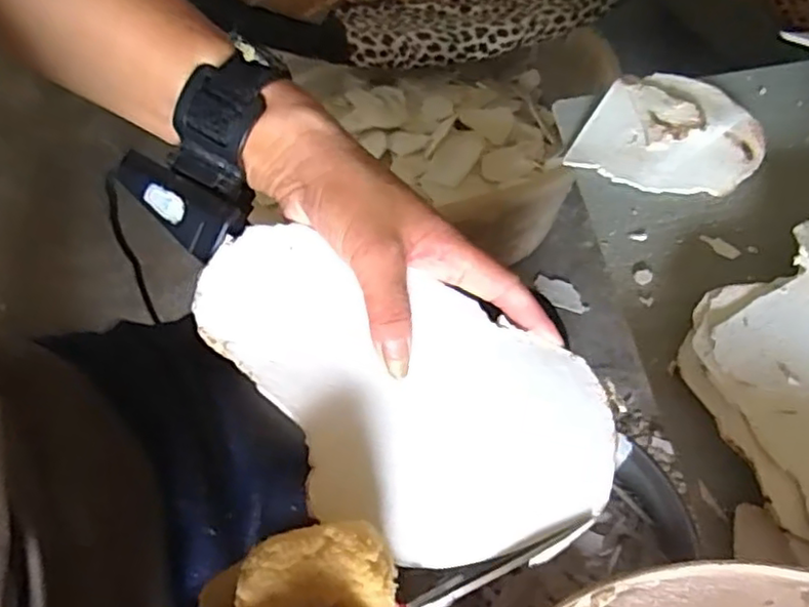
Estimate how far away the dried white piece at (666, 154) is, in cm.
50.0
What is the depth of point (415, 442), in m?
0.314
